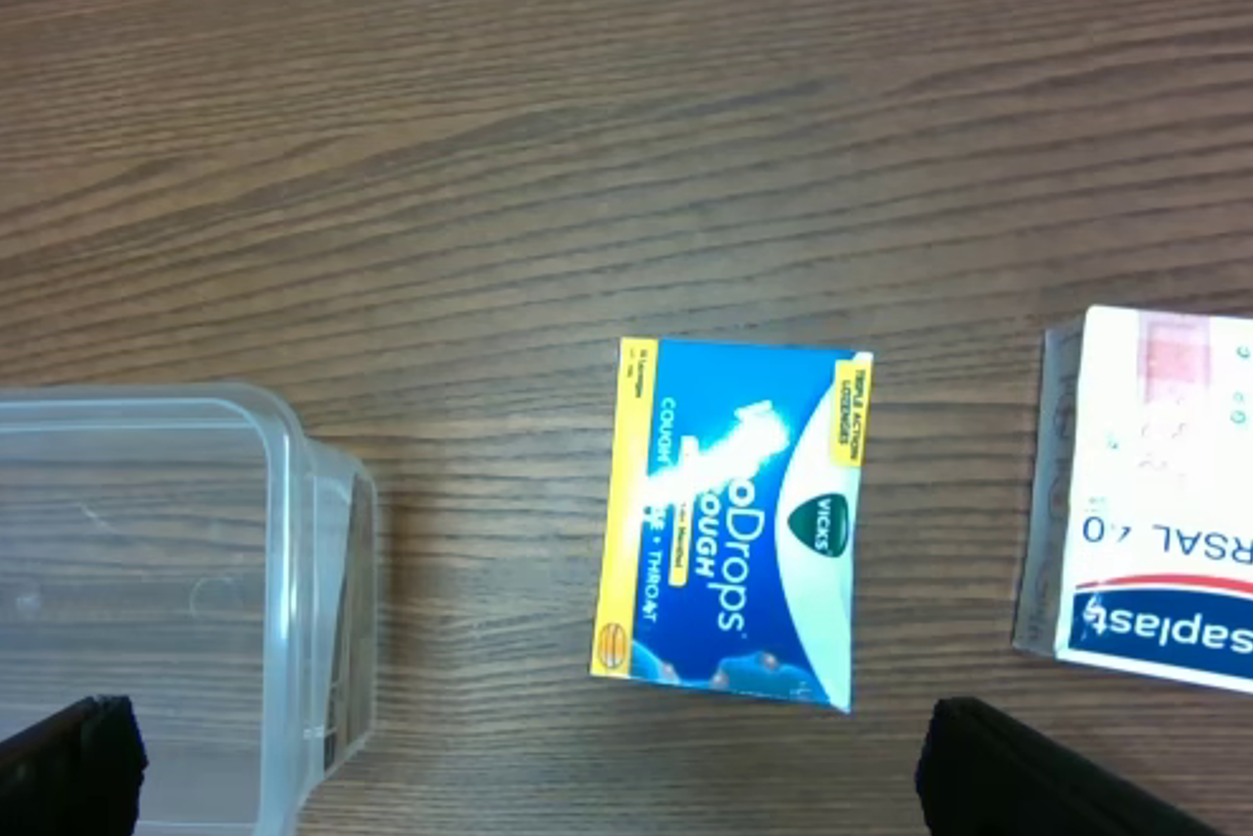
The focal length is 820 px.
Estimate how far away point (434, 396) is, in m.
0.317
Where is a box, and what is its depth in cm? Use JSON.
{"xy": [742, 416], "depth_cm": 26.6}
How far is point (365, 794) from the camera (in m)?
0.304
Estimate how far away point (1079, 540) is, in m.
0.239
